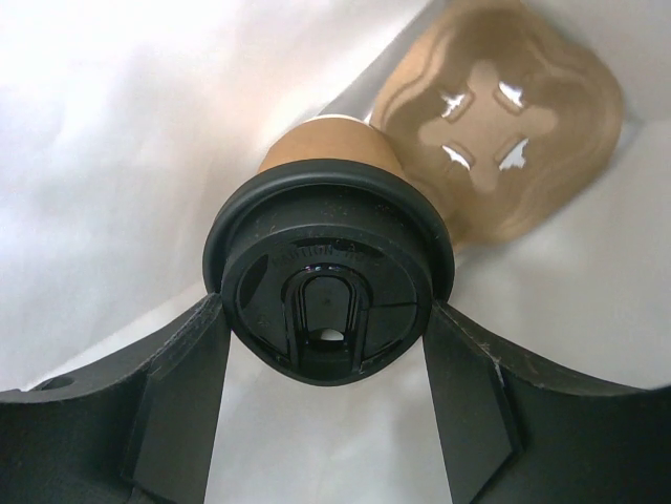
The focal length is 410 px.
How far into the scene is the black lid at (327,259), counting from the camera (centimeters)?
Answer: 12.9 cm
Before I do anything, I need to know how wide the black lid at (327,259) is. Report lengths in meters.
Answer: 0.079 m
